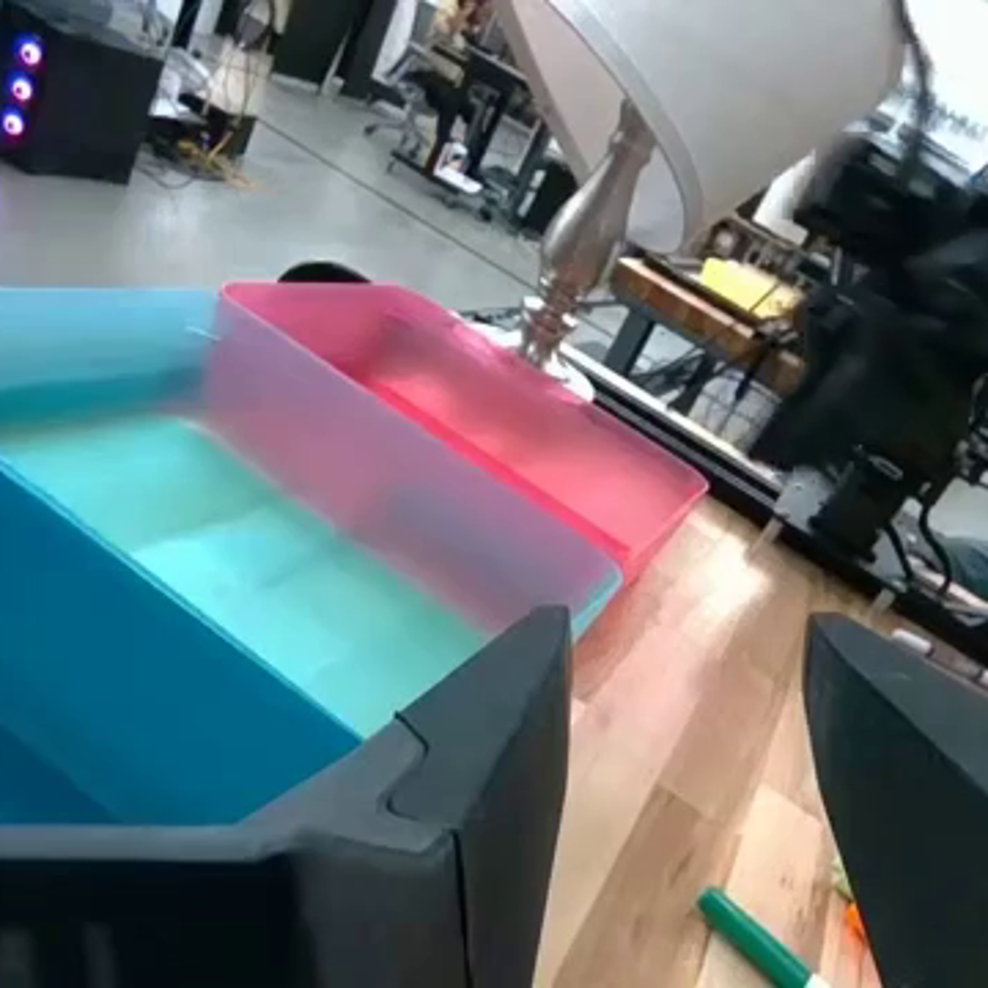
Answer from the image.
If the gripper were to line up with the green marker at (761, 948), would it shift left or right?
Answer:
right
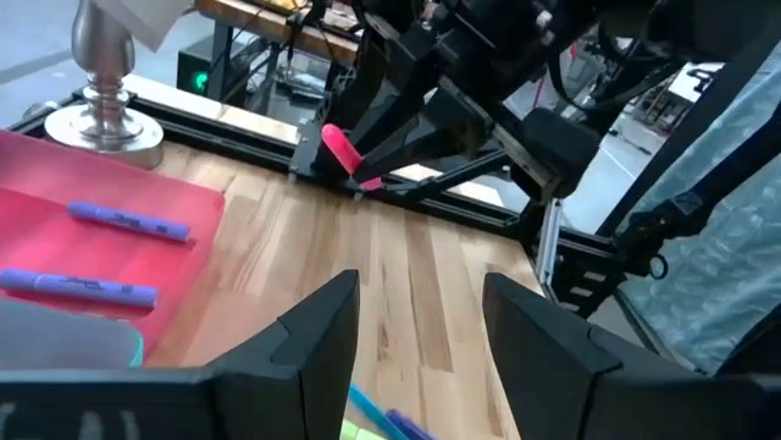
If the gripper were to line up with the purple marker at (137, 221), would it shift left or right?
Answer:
left
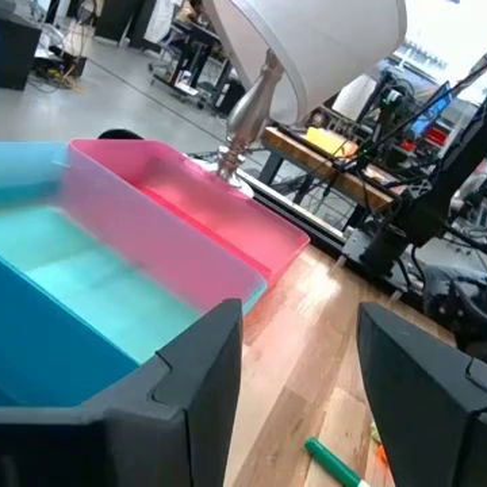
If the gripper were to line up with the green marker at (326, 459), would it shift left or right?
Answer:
right
